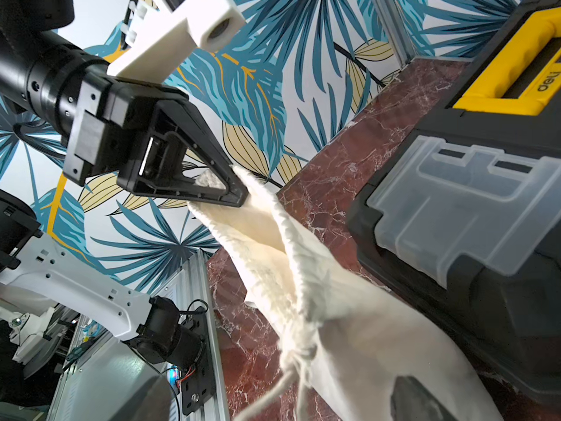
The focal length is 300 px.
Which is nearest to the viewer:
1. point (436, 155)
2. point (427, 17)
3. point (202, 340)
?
point (436, 155)

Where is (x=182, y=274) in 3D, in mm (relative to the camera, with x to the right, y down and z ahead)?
(-271, 166, 816)

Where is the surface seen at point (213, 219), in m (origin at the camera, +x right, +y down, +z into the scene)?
(-0.048, 0.006, 0.214)

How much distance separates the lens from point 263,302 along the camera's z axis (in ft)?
0.46

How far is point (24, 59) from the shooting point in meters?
0.20

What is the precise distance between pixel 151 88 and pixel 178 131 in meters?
0.04

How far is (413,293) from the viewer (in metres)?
0.27

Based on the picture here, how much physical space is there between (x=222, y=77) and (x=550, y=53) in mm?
573

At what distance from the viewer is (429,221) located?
0.745 ft

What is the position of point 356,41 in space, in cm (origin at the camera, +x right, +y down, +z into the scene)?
(18.6, -38.7, 74.9)

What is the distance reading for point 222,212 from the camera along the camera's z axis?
0.724ft

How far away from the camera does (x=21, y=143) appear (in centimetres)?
61.3

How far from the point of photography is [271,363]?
1.534 feet

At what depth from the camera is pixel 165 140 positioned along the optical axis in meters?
0.20

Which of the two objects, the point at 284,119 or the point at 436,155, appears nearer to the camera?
the point at 436,155

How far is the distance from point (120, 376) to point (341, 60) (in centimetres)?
89.5

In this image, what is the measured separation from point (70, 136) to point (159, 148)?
5.1 cm

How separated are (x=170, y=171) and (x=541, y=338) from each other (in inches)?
9.94

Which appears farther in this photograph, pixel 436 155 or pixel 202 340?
pixel 202 340

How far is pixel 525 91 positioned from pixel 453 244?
0.14m

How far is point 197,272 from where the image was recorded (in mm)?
780

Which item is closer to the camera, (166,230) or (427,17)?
(427,17)

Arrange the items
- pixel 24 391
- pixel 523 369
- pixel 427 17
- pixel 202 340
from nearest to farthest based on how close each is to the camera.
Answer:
pixel 523 369 → pixel 202 340 → pixel 427 17 → pixel 24 391
